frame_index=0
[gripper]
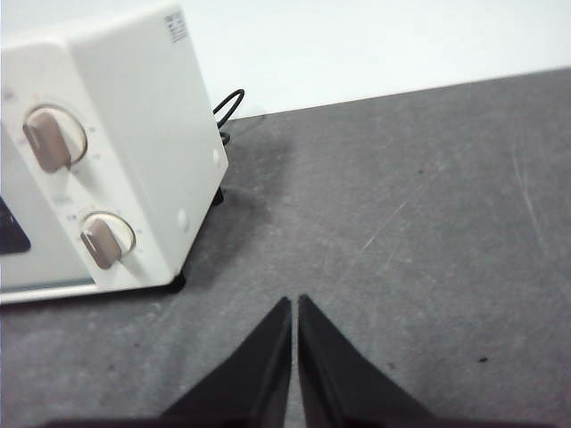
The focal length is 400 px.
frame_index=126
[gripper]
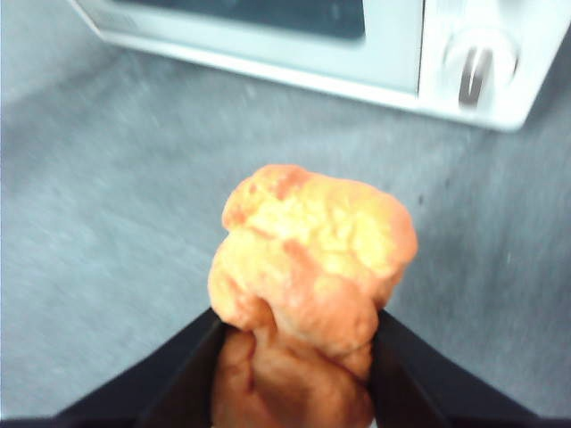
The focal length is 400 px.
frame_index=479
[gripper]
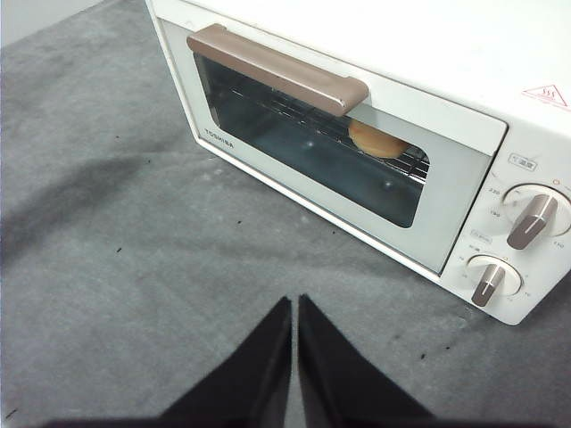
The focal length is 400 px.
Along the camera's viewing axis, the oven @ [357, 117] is 264 mm out.
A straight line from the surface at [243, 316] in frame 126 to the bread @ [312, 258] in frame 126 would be 21 mm long.
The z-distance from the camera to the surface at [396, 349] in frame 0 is 253 mm.
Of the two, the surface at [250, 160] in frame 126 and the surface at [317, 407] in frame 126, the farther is the surface at [250, 160] in frame 126.
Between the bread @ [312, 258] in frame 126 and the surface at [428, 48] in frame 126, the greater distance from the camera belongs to the surface at [428, 48] in frame 126.
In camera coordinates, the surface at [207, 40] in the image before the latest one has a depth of 313 mm.
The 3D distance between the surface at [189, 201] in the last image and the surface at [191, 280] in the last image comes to 98 mm.
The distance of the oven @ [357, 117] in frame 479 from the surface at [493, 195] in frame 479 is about 96 mm.
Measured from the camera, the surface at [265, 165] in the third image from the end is 523 mm away.
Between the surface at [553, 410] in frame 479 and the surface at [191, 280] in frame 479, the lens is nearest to the surface at [553, 410] in frame 479.
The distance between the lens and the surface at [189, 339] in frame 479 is 345 mm.
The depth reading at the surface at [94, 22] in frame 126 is 360 mm.
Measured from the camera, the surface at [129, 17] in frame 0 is 296 mm away.
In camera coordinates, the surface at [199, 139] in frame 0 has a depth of 390 mm.
